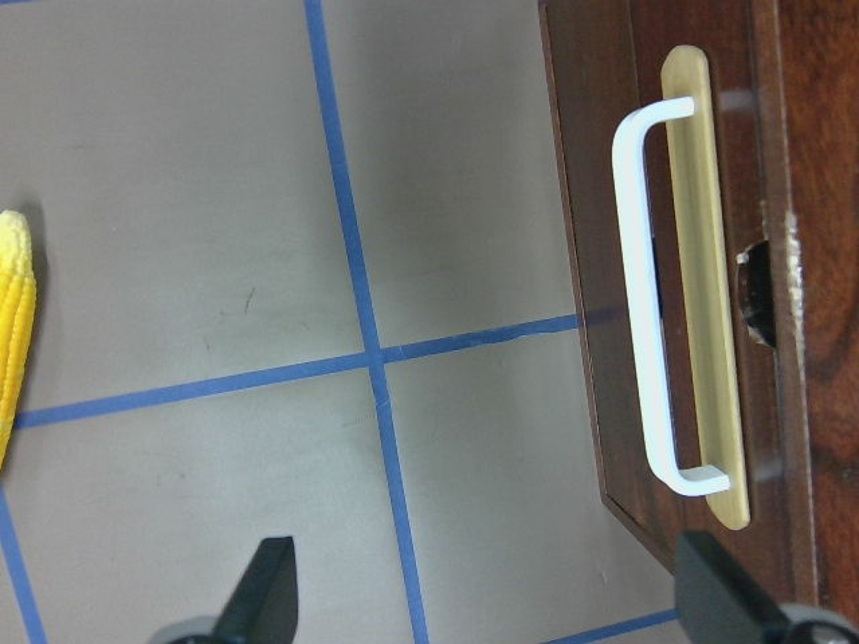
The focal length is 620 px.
Estimate the position of the white curved handle with respect to the gripper's fingertips: three numbers x, y, z in cm, camera axes x forward, y right, z up.

(10.8, 10.5, -0.9)

